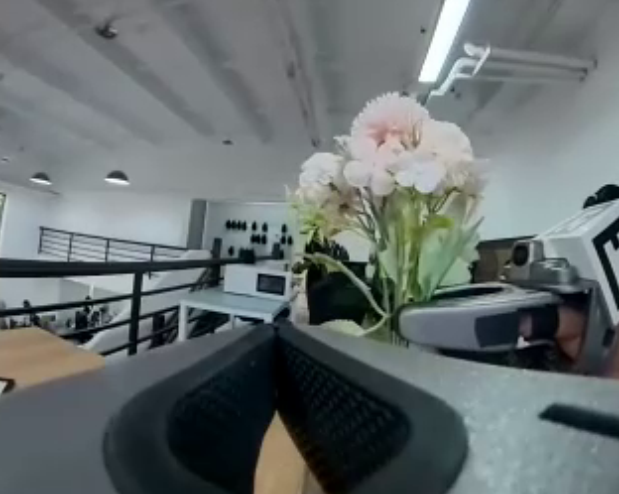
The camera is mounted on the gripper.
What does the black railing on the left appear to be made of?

Painted metal

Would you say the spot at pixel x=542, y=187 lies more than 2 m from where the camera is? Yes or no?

Yes

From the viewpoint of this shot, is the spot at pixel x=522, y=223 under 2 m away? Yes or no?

No

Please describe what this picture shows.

The picture shows an indoor space with pale pink and white flowers, dark railings, a white appliance on a table and a grey ceiling, viewed past dark gripper fingers in the foreground.

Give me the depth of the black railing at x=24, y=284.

Around 6.00 m

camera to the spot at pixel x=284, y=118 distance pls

Around 5.15 m

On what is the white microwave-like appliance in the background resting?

On a pale table

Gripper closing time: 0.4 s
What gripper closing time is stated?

0.4 s

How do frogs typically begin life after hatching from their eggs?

Most frogs begin life as tadpoles that live in water.

